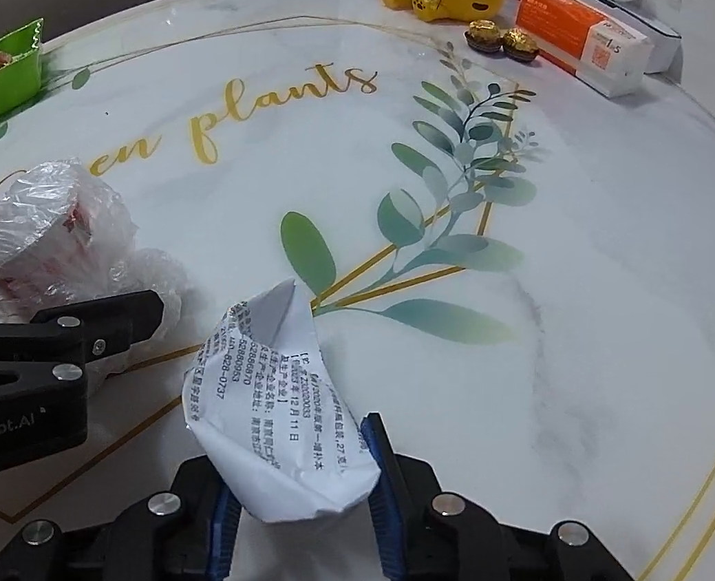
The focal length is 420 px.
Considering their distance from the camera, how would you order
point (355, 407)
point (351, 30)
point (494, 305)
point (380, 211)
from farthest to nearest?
point (351, 30) > point (380, 211) > point (494, 305) > point (355, 407)

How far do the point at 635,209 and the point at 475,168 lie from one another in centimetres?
11.7

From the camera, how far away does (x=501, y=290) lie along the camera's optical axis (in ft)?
0.60

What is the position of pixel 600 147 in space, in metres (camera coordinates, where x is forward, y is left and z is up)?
(0.270, -0.186, 0.109)

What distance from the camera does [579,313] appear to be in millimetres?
180

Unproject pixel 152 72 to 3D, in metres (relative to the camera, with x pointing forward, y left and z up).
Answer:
(0.291, 0.164, 0.187)

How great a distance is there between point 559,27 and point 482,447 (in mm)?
396

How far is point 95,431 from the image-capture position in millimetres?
130

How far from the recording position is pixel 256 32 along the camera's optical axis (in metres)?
0.34

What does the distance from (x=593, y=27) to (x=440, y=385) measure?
0.37 meters

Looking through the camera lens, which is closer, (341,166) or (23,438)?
(23,438)

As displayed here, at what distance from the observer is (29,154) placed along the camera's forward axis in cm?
22.7

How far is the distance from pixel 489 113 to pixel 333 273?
185mm

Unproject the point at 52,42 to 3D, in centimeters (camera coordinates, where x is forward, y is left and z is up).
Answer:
(37.3, 37.8, 33.8)

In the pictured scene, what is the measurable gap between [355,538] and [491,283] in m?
0.12

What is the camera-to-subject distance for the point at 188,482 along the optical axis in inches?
3.27

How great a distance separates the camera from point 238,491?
83mm

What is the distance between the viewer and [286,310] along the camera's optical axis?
0.424ft

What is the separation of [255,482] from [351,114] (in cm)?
23.1

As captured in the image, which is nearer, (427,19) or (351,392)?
(351,392)

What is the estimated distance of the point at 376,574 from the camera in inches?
4.47

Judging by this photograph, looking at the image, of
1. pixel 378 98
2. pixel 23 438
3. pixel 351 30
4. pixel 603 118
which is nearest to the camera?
pixel 23 438

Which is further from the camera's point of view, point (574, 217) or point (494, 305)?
point (574, 217)
